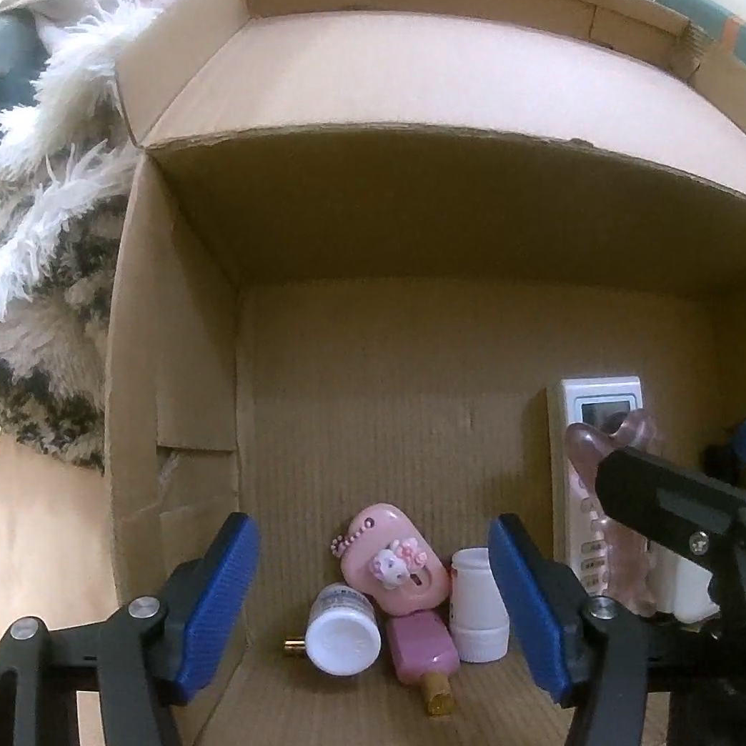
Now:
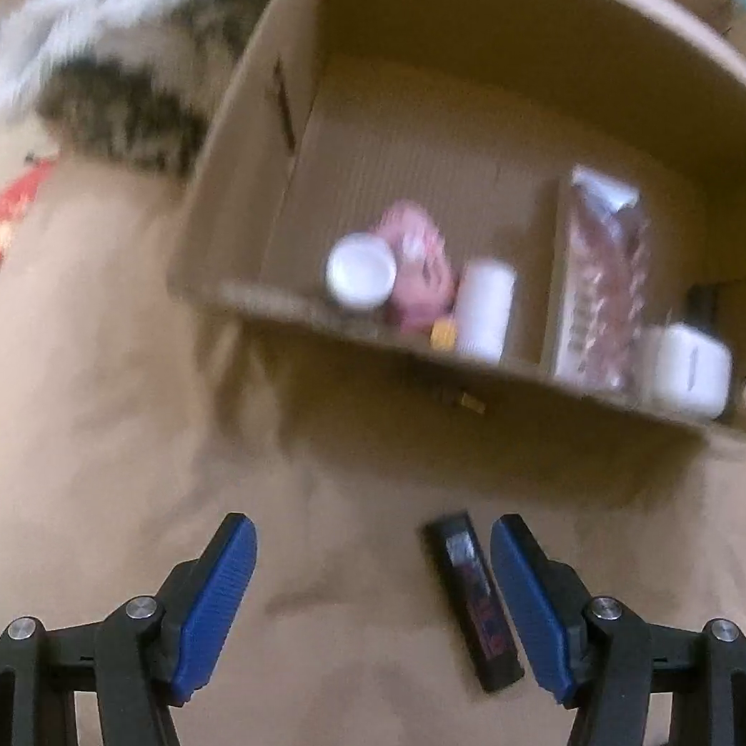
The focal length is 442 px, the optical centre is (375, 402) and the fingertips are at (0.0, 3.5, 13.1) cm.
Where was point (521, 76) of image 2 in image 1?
[477, 260]
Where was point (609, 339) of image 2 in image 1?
[623, 579]
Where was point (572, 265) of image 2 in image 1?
[574, 510]
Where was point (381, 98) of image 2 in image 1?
[317, 340]
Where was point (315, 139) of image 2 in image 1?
[252, 431]
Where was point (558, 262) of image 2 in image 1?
[558, 505]
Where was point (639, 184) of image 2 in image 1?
[635, 353]
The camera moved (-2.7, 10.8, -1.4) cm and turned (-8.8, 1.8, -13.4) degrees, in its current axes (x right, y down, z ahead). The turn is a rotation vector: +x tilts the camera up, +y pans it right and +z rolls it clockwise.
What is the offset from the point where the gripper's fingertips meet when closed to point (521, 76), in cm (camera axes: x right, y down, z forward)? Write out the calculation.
Match in image 1: (477, 260)
Lens distortion: too large to triangulate
Estimated depth ≈ 19.1 cm
Right of the camera ≈ 8.4 cm
Down from the camera ≈ -18.6 cm
Offset = (right, down, depth) − fingertips = (8.4, -18.6, 19.1) − (0.0, 3.5, 13.1) = (8.4, -22.1, 6.0) cm
Between the fingers? no
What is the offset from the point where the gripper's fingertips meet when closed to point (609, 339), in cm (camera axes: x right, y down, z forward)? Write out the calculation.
Match in image 1: (623, 579)
Lens distortion: too large to triangulate
Estimated depth ≈ 19.3 cm
Right of the camera ≈ 11.5 cm
Down from the camera ≈ -3.1 cm
Offset = (right, down, depth) − fingertips = (11.5, -3.1, 19.3) − (0.0, 3.5, 13.1) = (11.5, -6.6, 6.2) cm
Between the fingers? no
